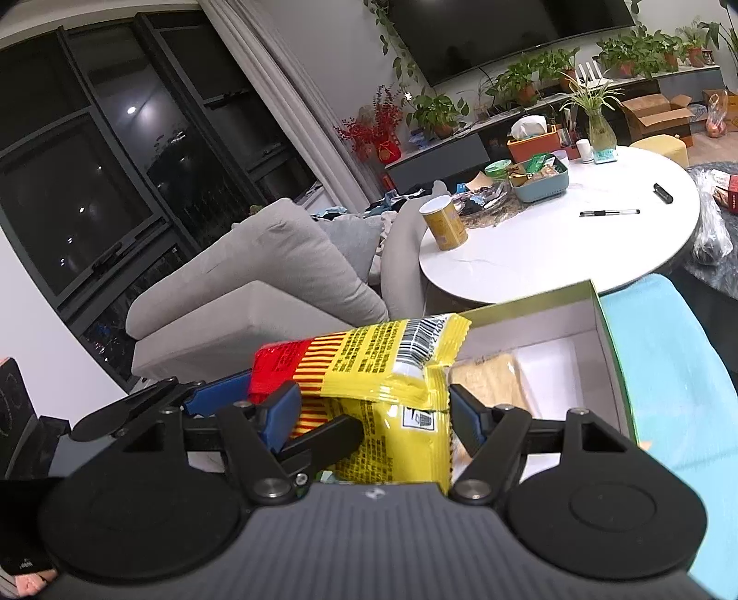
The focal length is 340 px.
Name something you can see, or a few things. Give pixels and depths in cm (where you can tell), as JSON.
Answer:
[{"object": "green box", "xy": [613, 369]}, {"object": "clear-wrapped bread pack", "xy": [494, 383]}, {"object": "grey sofa", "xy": [258, 295], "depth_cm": 47.1}, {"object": "light blue table", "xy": [669, 369]}]

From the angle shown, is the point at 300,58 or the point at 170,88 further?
the point at 300,58

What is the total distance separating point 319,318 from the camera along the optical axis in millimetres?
568

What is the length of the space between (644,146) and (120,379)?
2352 millimetres

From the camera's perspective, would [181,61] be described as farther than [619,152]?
Yes

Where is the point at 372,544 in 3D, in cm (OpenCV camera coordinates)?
(0.0, 3.5, 4.2)

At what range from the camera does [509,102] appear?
176.6cm

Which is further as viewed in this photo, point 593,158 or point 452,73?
point 452,73

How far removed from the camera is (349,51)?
1857mm

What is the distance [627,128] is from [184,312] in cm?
234.2

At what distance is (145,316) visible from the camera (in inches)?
25.64

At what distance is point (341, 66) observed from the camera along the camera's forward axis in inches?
76.43

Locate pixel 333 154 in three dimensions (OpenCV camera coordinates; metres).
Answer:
(-0.258, -1.016, 2.130)

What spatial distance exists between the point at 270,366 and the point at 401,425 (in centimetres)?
7.2

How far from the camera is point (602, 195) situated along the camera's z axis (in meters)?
0.643

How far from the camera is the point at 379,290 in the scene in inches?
31.48

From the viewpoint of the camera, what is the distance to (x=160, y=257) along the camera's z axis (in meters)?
1.212

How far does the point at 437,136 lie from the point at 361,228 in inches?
64.49
